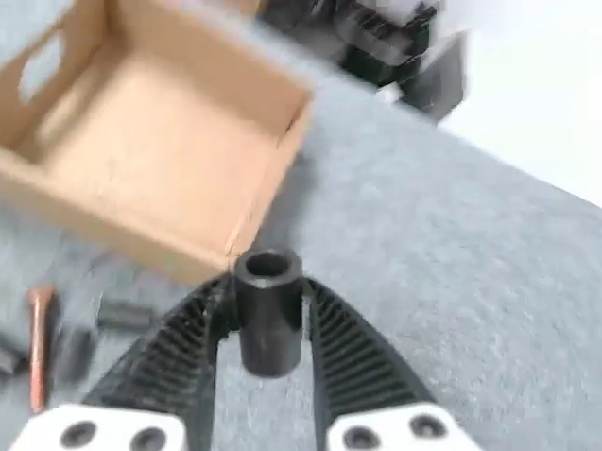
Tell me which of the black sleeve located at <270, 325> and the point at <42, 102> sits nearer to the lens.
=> The black sleeve located at <270, 325> is closest.
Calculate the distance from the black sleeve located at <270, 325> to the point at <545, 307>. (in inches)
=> Somewhere around 15.5 inches.
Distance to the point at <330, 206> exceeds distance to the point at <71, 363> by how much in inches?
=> Looks like 4.7 inches.
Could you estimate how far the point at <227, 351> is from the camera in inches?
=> Roughly 12.3 inches from the viewpoint.
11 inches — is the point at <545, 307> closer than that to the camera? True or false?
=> false
